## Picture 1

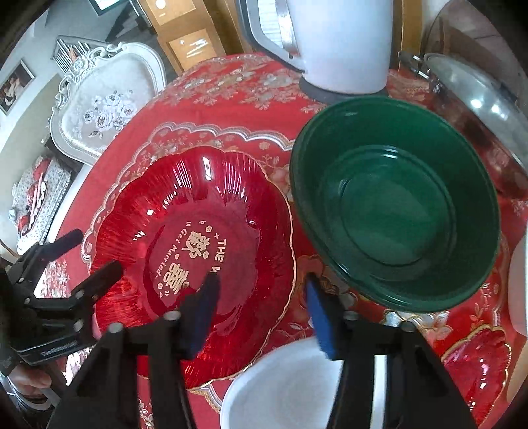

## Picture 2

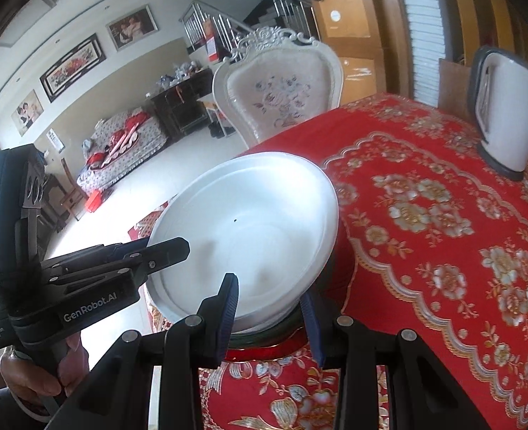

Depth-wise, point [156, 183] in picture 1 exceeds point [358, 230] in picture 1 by 3.1 centimetres.
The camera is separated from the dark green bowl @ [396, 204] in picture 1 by 15.8 centimetres.
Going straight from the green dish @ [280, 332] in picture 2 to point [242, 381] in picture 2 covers 8.6 centimetres.
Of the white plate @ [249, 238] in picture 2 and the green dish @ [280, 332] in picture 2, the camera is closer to the green dish.
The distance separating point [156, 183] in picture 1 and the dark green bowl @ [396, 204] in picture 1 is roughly 23.7 centimetres.
